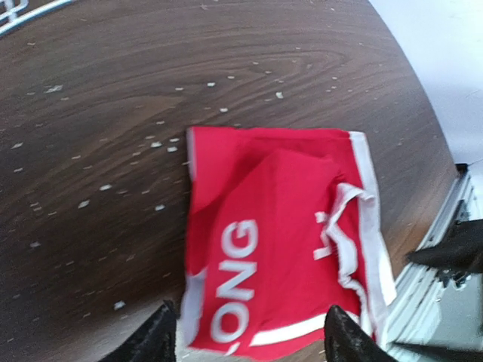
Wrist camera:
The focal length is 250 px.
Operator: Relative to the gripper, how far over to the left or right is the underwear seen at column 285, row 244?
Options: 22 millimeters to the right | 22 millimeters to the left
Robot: 22 millimeters to the right
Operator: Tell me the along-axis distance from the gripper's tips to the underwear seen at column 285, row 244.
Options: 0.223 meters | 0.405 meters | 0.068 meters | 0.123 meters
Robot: 0.068 meters
